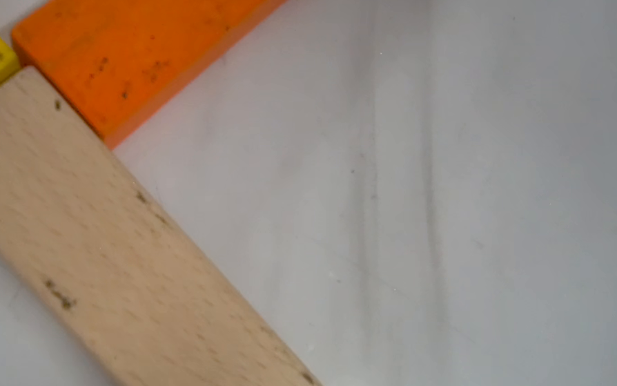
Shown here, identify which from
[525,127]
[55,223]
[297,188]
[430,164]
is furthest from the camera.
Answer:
[525,127]

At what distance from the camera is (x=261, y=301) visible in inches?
4.29

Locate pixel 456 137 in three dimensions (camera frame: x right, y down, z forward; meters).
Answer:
(0.041, -0.014, 0.154)

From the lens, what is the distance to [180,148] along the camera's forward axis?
0.365ft

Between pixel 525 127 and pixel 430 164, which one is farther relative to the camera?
pixel 525 127

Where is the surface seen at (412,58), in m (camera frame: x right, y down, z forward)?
(0.028, -0.036, 0.155)

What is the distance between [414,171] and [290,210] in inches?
1.60

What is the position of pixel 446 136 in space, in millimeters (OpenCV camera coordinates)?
(38, -14, 152)

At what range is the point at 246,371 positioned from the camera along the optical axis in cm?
8.8

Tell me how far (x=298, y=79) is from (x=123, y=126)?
0.054 meters

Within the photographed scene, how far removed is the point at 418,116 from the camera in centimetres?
15.0

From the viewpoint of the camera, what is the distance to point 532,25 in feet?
0.605

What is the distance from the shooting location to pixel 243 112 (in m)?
0.123

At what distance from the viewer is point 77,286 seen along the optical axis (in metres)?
0.078

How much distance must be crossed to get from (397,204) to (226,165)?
49 mm

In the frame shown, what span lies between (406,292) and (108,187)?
0.266 feet

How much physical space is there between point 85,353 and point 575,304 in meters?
0.139

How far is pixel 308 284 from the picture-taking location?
0.116 metres

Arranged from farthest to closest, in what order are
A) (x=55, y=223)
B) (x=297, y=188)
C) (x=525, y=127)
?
(x=525, y=127) > (x=297, y=188) > (x=55, y=223)

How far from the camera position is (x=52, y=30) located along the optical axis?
0.302ft

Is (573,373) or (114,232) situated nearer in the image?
(114,232)

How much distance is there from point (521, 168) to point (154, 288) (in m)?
0.121

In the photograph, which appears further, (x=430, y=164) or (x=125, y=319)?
(x=430, y=164)
